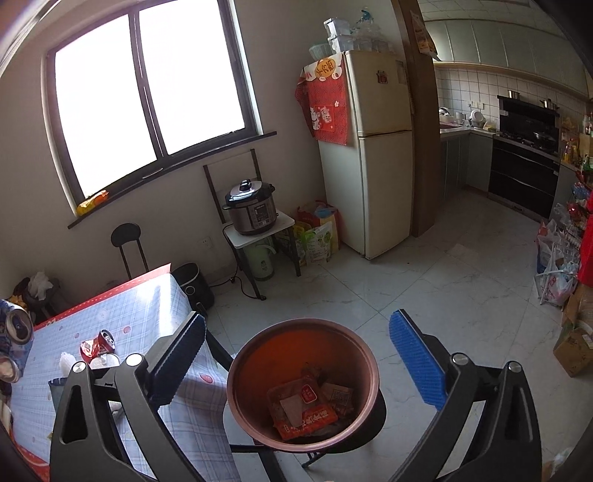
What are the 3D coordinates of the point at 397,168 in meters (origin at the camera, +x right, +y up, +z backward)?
(0.657, 0.498, -1.297)

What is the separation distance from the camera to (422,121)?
1.20 m

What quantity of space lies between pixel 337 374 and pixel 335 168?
128.5cm

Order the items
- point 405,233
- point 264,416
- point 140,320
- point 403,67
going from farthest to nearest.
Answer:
point 405,233
point 403,67
point 140,320
point 264,416

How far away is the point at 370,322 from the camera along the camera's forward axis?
116.1cm

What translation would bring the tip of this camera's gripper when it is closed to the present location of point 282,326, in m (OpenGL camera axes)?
(-0.025, -0.119, -0.300)

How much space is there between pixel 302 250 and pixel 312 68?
1238 millimetres

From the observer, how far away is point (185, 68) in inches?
41.64

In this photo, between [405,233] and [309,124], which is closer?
[309,124]

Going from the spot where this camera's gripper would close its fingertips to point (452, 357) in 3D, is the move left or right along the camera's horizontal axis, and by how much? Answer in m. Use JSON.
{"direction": "right", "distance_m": 0.059}

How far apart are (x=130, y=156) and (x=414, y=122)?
1914 millimetres

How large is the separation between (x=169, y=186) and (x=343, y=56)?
127.2 cm

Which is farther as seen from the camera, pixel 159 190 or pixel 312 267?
pixel 312 267

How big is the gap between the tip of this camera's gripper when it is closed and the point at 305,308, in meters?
1.26

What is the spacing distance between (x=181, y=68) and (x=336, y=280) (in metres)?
1.82

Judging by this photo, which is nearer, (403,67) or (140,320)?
(140,320)

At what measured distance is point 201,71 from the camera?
44.45 inches

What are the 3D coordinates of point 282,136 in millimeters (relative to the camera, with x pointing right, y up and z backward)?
(-91, 777, -1486)

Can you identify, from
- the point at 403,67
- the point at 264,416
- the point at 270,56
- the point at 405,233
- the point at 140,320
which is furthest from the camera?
the point at 405,233

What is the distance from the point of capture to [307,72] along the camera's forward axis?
1179mm

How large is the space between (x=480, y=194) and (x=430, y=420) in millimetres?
2628

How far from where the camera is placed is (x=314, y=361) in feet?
1.51

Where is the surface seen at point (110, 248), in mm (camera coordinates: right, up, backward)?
(-1238, -14, -1160)

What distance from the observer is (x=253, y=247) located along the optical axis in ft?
4.79

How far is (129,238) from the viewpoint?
1.07 meters

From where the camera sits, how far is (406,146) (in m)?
1.26

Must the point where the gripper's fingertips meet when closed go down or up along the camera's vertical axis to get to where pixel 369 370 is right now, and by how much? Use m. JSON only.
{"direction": "down", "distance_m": 0.169}
